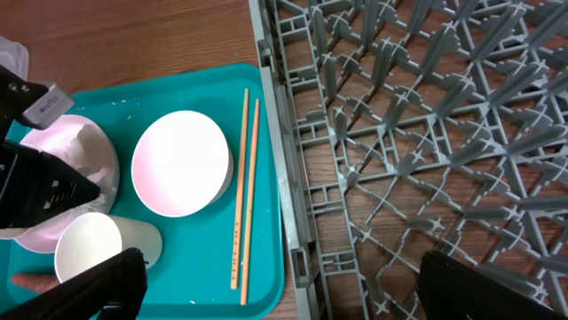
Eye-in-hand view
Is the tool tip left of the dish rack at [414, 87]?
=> yes
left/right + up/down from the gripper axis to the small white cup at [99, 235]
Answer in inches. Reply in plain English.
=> To line the gripper up with the small white cup at [99, 235] in its own frame, it should move 7.2 inches to the left and 4.6 inches down.
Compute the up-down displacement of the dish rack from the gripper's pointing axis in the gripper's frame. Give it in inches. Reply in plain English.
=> Just 0.4 inches up.
